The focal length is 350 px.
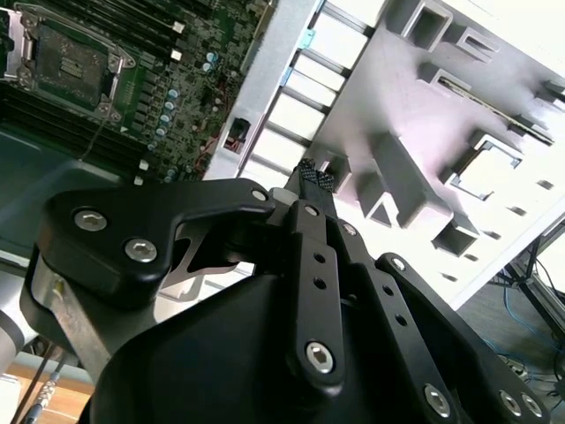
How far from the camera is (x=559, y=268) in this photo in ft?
4.44

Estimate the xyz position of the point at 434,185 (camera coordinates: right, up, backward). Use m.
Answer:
(0.171, 0.028, -0.388)

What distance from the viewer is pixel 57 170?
337 millimetres

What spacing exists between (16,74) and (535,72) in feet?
1.55

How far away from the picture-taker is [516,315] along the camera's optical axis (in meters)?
1.67

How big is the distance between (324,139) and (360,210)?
102 mm

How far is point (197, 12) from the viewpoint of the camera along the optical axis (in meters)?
0.29

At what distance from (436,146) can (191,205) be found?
333 mm

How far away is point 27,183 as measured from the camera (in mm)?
305

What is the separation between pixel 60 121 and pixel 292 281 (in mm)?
354

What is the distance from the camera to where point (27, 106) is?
0.33 m

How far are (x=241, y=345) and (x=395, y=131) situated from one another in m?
0.33

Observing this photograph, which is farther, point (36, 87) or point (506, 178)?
point (506, 178)

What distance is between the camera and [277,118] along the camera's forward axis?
357mm

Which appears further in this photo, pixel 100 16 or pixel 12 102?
pixel 12 102

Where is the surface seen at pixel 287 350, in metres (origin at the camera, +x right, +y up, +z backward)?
(0.001, -0.026, -0.064)

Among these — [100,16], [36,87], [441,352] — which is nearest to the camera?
[441,352]

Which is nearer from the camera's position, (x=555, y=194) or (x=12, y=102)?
(x=12, y=102)

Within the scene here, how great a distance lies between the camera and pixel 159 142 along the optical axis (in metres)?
0.35

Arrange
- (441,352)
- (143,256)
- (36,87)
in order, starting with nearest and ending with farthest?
(143,256) → (441,352) → (36,87)

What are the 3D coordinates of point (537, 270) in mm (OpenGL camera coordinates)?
(851, -200, -1150)

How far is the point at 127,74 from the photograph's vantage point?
316mm

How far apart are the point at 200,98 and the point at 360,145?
167 millimetres
